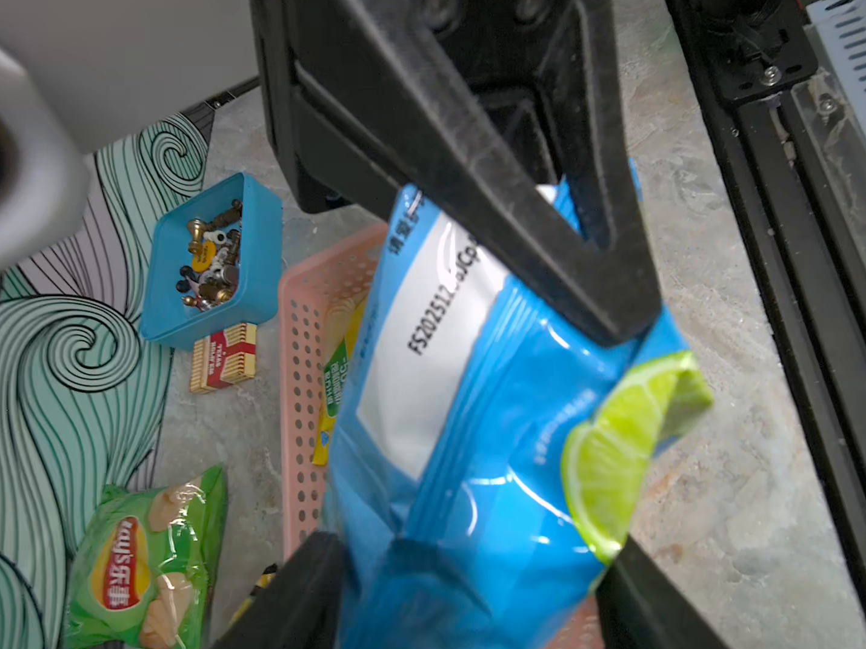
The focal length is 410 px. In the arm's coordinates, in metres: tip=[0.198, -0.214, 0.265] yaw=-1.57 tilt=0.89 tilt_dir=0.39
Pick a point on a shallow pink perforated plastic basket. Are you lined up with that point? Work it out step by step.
Shallow pink perforated plastic basket: pixel (335, 276)
Going straight down, the gripper lands at: (467, 550)
Error right in the picture ≈ -0.242 m
Error up in the picture ≈ 0.195 m
Picture right, in the arm's axes = (cos(yaw), sin(yaw)) = (cos(-1.57), sin(-1.57)) = (0.001, -1.000)
Picture up, in the arm's axes = (-sin(yaw), cos(yaw)) = (1.000, 0.001)
Move = error right × picture right + error up × picture up = -0.242 × (0.001, -1.000) + 0.195 × (1.000, 0.001) = (0.195, 0.242) m
Target = tip + move = (0.198, -0.214) + (0.195, 0.242) = (0.393, 0.028) m
Distance to move = √(0.195² + 0.242²) = 0.311 m
Lined up (within 0.02 m)? 0.311 ≥ 0.02, so no
